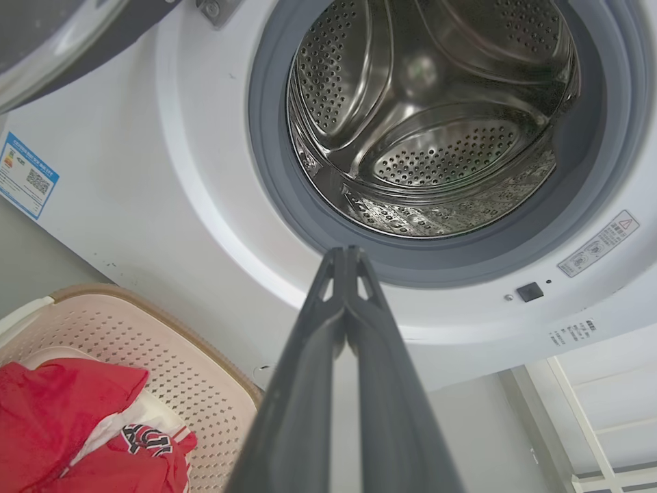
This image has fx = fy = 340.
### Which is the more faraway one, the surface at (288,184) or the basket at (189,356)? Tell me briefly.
The basket at (189,356), it's more distant.

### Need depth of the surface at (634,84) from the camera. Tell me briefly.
It's 23.2 centimeters away.

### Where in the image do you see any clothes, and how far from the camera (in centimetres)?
(46,424), 34.0 centimeters

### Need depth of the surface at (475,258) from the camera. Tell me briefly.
The surface at (475,258) sits about 37.2 centimeters away.

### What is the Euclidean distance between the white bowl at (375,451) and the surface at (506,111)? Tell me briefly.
This photo doesn't show any white bowl.

